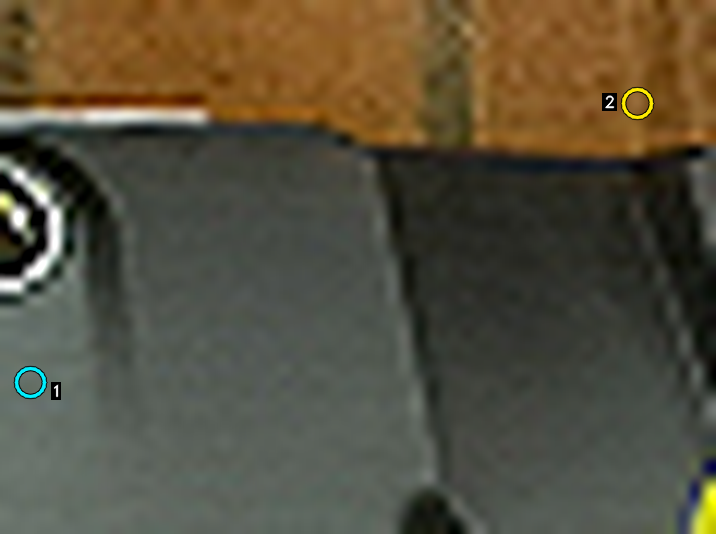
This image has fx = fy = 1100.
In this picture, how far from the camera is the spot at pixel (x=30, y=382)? roughly 45.9 centimeters
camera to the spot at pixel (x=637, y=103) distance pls roughly 96.9 centimeters
